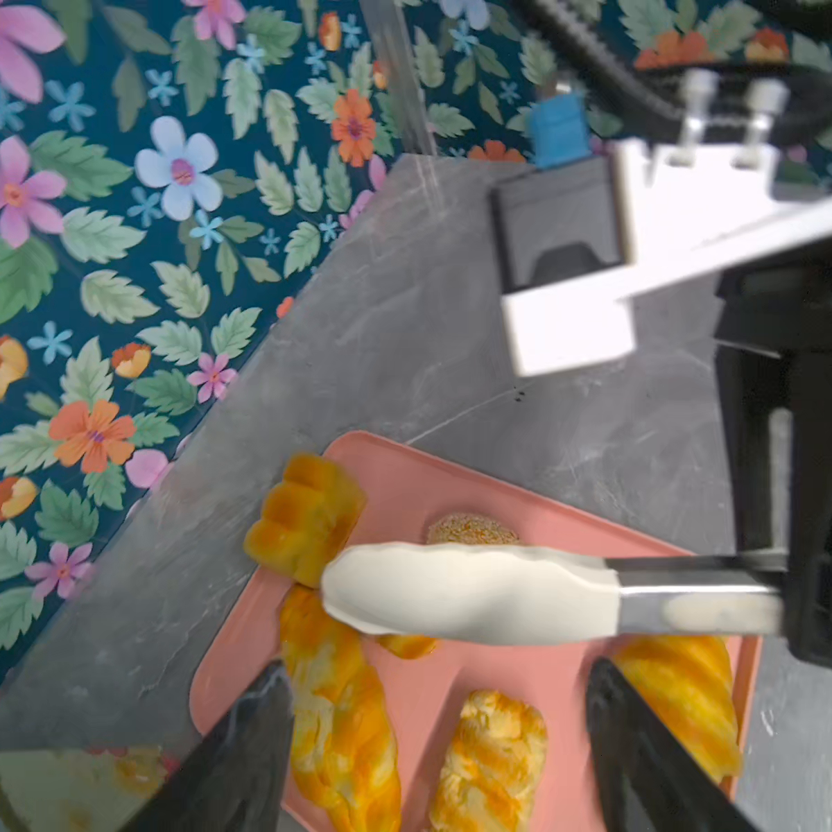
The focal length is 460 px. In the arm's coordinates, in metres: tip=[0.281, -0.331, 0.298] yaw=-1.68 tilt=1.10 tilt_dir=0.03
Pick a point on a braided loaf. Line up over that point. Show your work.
Braided loaf: pixel (339, 713)
Where the gripper would land: (538, 746)
Gap right in the picture ≈ -0.136 m
Gap up in the picture ≈ 0.021 m
Picture right, in the arm's axes = (cos(yaw), sin(yaw)) = (cos(-1.68), sin(-1.68)) = (-0.109, -0.994)
Picture up, in the arm's axes = (-sin(yaw), cos(yaw)) = (0.994, -0.109)
Move = gap right × picture right + gap up × picture up = -0.136 × (-0.109, -0.994) + 0.021 × (0.994, -0.109) = (0.036, 0.133) m
New position = tip + move = (0.281, -0.331) + (0.036, 0.133) = (0.317, -0.198) m
Length of the move = √(0.036² + 0.133²) = 0.138 m
Already lined up (within 0.02 m)? 0.138 ≥ 0.02, so no
